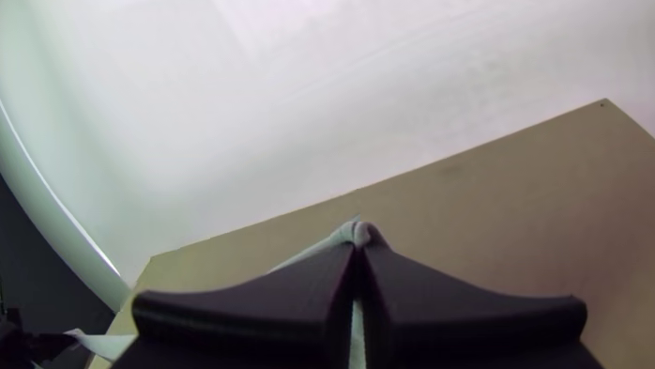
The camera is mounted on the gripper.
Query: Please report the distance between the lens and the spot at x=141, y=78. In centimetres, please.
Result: Seen from the camera, the spot at x=141, y=78 lies at a depth of 57.3 centimetres.
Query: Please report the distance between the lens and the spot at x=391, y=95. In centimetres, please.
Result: Seen from the camera, the spot at x=391, y=95 lies at a depth of 50.8 centimetres.
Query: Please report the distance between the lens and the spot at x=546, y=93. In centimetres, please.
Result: Seen from the camera, the spot at x=546, y=93 lies at a depth of 44.2 centimetres.
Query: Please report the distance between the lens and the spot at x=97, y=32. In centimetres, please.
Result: Seen from the camera, the spot at x=97, y=32 lies at a depth of 51.8 centimetres.
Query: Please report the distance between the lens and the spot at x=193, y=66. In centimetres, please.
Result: Seen from the camera, the spot at x=193, y=66 lies at a depth of 54.2 centimetres.
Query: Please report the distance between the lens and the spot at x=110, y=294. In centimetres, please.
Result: Seen from the camera, the spot at x=110, y=294 lies at a depth of 127.5 centimetres.
